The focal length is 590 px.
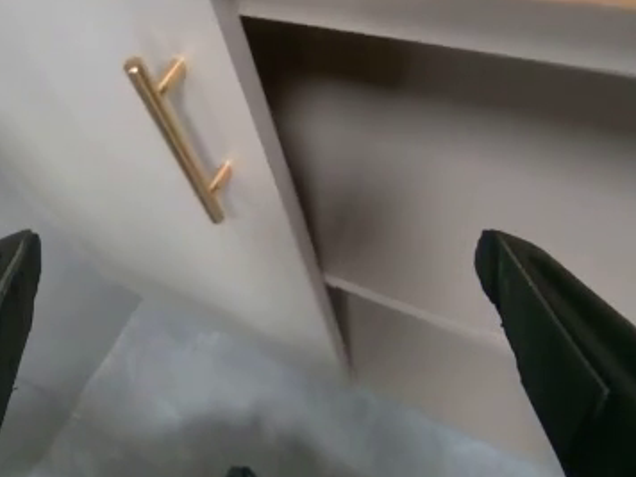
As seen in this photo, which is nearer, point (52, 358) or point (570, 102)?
point (570, 102)

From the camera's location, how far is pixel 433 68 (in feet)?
1.92

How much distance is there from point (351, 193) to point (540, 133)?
0.551 feet

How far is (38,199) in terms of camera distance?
2.333 ft

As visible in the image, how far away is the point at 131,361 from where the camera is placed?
97.9 cm

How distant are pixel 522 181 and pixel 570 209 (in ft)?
0.14

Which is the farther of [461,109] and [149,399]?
[149,399]

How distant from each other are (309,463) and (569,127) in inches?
23.04

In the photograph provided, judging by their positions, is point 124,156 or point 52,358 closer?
point 124,156

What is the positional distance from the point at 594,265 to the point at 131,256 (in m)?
0.50

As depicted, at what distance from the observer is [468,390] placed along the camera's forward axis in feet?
2.47

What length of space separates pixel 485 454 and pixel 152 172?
64.5 cm

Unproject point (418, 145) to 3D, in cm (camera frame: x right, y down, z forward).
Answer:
(9.0, -8.5, 56.8)

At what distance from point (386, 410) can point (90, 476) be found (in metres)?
0.49

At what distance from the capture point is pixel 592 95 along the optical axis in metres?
0.55

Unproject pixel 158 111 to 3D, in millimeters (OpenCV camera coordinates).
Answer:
(-93, -74, 332)

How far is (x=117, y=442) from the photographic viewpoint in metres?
0.92

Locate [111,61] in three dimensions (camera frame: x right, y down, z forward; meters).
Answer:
(-0.127, -0.109, 0.347)

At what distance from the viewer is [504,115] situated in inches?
21.97

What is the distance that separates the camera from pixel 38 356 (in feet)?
2.72

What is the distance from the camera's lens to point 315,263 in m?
0.52
